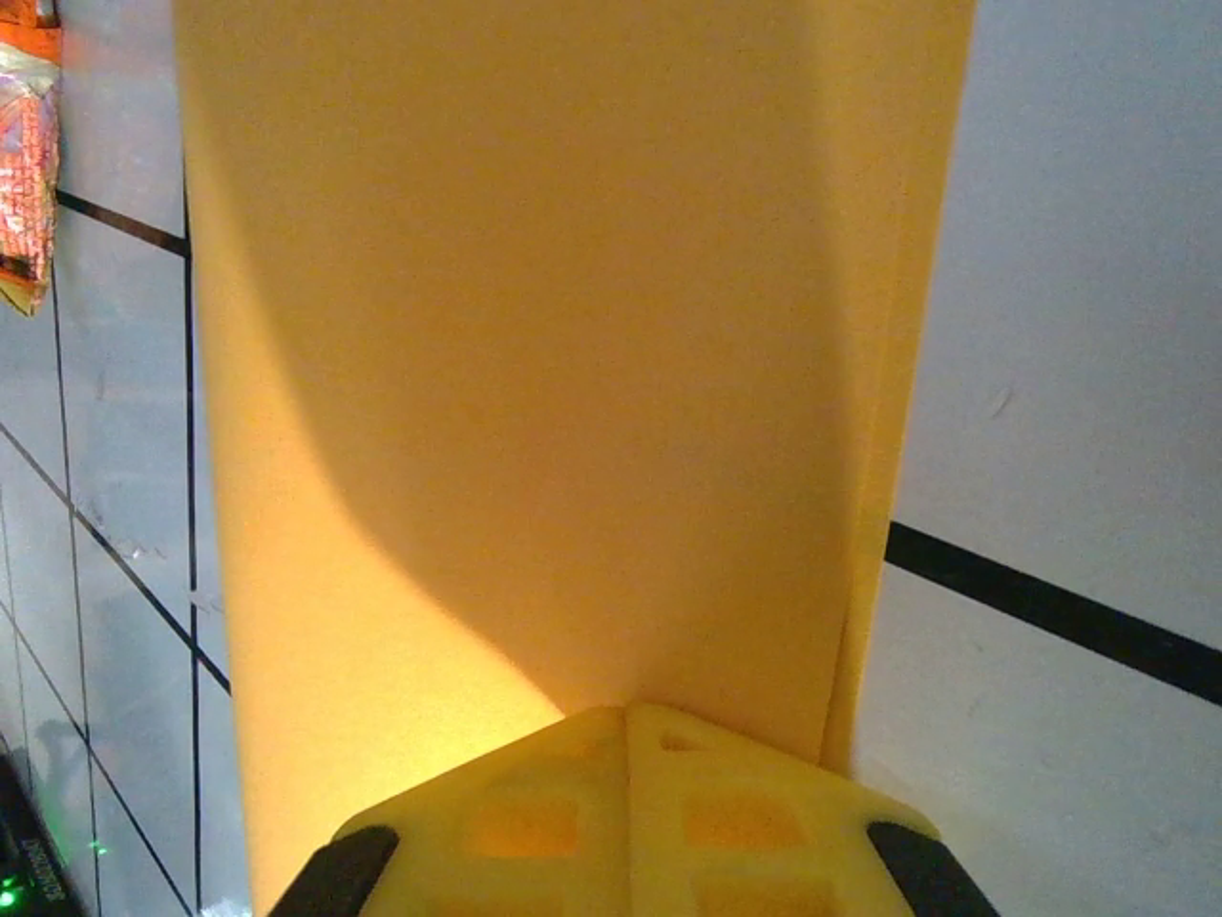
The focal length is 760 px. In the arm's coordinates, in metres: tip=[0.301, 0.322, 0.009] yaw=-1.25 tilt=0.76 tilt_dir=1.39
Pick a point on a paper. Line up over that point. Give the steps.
Paper: at (554, 346)
Where the gripper would land: (636, 739)
Offset right in the image ≈ -0.009 m
Offset up in the image ≈ 0.048 m
Image right, in the arm's axes = (cos(yaw), sin(yaw)) = (cos(-1.25), sin(-1.25)) = (0.315, -0.949)
Image up, in the arm's axes = (-sin(yaw), cos(yaw)) = (0.949, 0.315)
Move = offset right × image right + offset up × image up = -0.009 × (0.315, -0.949) + 0.048 × (0.949, 0.315) = (0.043, 0.024) m
New position = tip + move = (0.301, 0.322) + (0.043, 0.024) = (0.344, 0.346) m
Length of the move = √(0.043² + 0.024²) = 0.049 m
Lined up before moving (within 0.02 m)? 0.049 ≥ 0.02, so no
